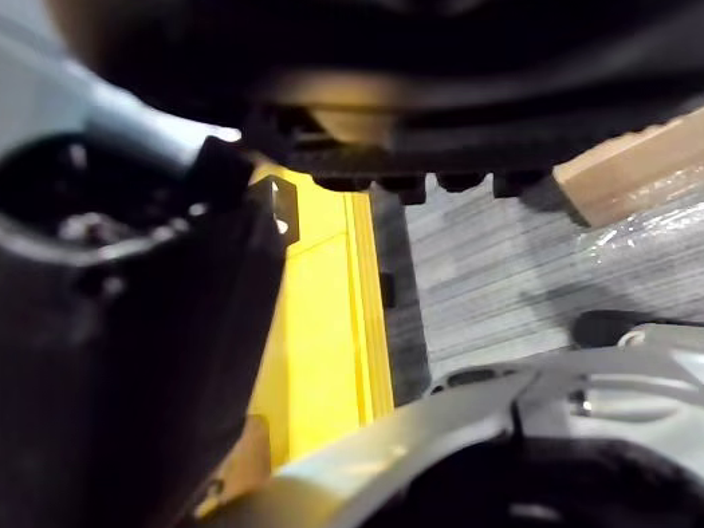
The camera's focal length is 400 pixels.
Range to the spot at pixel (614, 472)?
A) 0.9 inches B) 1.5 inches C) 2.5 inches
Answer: C
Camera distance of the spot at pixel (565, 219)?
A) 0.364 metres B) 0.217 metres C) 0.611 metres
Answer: C
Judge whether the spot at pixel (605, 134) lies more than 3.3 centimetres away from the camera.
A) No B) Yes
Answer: B
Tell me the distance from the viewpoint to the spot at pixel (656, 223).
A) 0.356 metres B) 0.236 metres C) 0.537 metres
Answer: C
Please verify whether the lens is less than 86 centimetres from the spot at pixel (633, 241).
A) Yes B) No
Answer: A
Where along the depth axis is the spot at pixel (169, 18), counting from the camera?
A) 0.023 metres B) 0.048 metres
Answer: B
